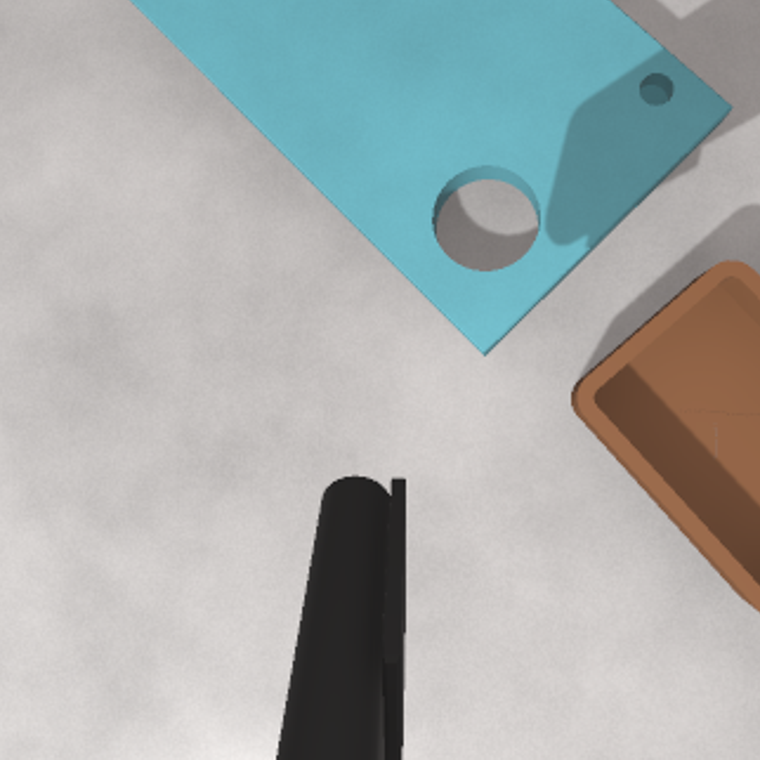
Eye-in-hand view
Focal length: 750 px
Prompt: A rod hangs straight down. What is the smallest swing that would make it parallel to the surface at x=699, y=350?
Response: 90 deg.

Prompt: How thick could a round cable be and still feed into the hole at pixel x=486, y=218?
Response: 2.6 cm.

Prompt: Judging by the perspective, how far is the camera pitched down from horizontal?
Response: 80 deg.

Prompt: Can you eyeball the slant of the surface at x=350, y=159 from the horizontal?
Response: 0 deg.

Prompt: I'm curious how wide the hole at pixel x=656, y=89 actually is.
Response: 0.8 cm.

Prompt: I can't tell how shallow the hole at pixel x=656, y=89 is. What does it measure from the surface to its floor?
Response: 0.7 cm.

